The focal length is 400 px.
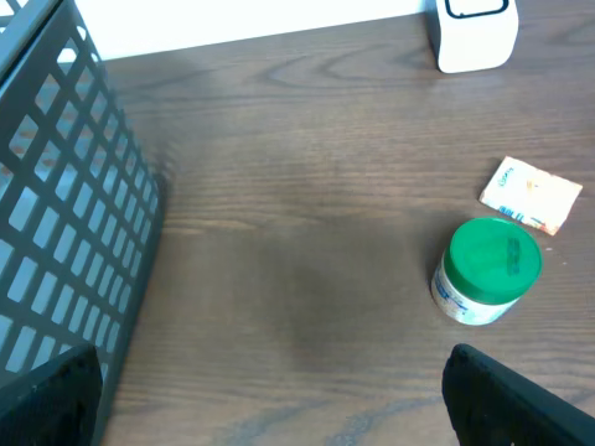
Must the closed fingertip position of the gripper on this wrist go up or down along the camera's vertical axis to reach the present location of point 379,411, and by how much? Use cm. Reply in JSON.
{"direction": "down", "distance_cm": 12.7}

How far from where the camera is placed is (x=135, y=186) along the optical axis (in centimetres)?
37.3

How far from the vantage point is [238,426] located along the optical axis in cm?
35.0

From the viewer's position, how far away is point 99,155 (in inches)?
12.01

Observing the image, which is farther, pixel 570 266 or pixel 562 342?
pixel 570 266

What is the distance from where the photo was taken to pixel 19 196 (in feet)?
0.729

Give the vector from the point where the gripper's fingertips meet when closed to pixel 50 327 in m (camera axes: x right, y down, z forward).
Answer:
(-0.159, 0.037, 0.163)

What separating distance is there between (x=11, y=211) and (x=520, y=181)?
0.430 m

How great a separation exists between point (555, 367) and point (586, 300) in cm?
7.1

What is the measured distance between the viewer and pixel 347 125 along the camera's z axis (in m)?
0.510

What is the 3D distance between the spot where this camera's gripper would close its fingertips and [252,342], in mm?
305

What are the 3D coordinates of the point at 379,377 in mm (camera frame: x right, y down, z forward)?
(72, 137, 360)

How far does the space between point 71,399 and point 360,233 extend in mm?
370

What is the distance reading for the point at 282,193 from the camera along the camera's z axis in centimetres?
46.9

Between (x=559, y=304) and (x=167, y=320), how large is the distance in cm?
37.2

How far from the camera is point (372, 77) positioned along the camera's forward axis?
54.7 cm

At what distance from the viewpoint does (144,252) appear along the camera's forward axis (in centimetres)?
40.6

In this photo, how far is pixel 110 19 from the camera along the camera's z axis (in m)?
0.594

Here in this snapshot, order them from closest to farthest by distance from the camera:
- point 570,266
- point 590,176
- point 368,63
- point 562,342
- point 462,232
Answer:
point 462,232 → point 562,342 → point 570,266 → point 590,176 → point 368,63

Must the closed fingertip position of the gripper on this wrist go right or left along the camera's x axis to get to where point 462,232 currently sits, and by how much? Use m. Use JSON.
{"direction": "right", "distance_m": 0.139}

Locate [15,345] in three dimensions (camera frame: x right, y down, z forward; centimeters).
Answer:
(-16.8, 7.3, 22.6)

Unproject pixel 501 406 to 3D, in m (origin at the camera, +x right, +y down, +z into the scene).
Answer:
(0.037, 0.034, 0.076)

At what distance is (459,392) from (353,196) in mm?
374

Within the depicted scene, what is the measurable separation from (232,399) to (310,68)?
1.441 feet

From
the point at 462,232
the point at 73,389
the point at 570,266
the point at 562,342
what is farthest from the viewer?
the point at 570,266

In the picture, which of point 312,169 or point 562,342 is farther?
point 312,169

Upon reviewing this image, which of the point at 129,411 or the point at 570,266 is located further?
the point at 570,266
